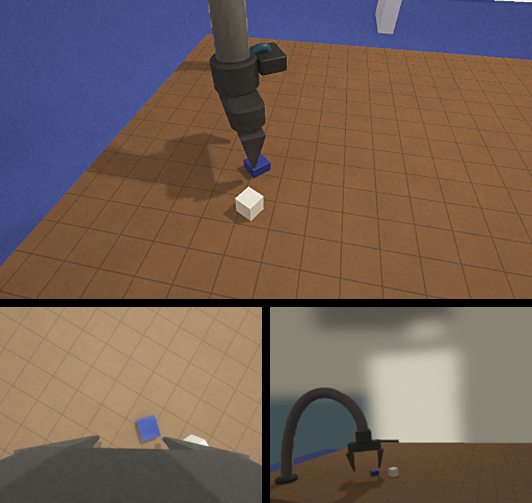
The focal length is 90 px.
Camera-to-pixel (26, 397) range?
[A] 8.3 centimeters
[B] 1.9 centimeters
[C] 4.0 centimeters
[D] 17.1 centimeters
D
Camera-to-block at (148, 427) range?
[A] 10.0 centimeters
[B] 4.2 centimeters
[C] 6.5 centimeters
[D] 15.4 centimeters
D
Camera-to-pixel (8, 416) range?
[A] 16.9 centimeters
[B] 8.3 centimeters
A
